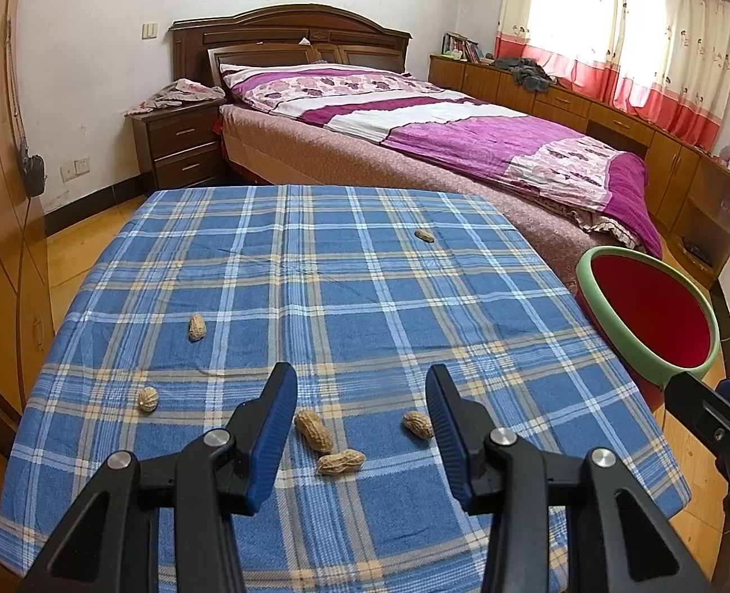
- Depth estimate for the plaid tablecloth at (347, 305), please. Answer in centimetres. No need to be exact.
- Roughly 32 centimetres.
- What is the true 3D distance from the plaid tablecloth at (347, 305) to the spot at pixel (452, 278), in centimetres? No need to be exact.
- Looks like 13 centimetres.
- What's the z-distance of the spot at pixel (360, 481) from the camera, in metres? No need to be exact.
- Estimated at 0.20 metres.
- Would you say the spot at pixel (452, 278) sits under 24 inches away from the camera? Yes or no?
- yes
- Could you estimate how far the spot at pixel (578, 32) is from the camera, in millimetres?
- It's 2062 millimetres away.
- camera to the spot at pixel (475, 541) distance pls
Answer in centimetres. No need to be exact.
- Around 17 centimetres.
